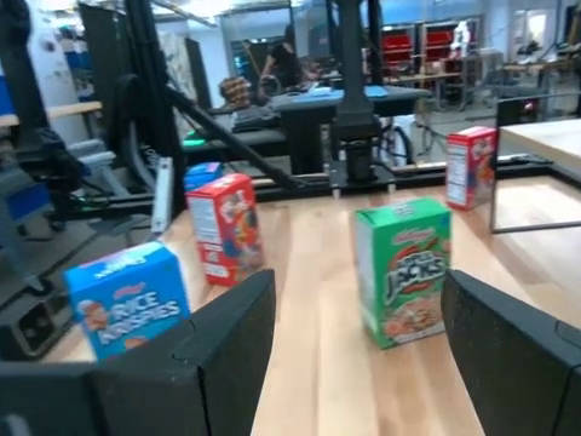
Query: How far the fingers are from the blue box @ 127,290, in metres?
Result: ~0.230 m.
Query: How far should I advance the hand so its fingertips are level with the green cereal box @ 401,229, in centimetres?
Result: ~19.6 cm.
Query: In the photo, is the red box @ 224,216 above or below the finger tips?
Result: Above.
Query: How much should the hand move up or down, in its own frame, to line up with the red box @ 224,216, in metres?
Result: 0.099 m down.
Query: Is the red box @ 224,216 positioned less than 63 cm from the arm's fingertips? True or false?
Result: True.
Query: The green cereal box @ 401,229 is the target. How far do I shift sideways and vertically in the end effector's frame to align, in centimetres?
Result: 5.0 cm to the right, then 6.1 cm down.
